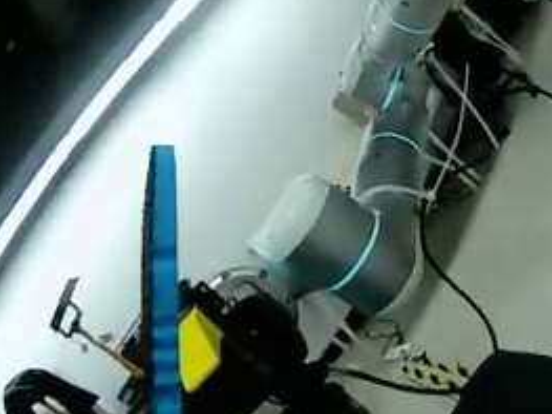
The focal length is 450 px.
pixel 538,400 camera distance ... 0.5m
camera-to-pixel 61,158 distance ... 2.7m
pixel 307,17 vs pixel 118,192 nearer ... Pixel 118,192
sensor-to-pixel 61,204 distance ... 2.9m
